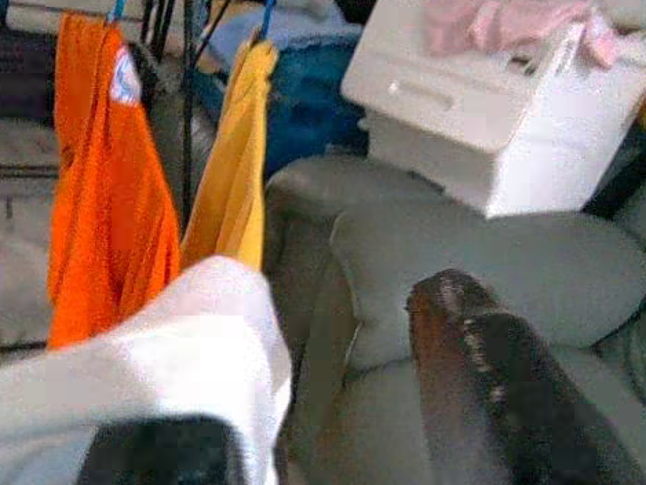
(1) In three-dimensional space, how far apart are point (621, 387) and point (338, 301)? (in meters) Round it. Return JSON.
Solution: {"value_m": 0.48}
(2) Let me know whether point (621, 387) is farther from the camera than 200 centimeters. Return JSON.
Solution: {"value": false}
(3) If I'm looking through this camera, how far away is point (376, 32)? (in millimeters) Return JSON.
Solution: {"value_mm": 980}
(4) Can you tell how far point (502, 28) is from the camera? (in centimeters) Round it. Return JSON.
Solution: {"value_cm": 83}
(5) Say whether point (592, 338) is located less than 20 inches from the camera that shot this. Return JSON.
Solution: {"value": false}
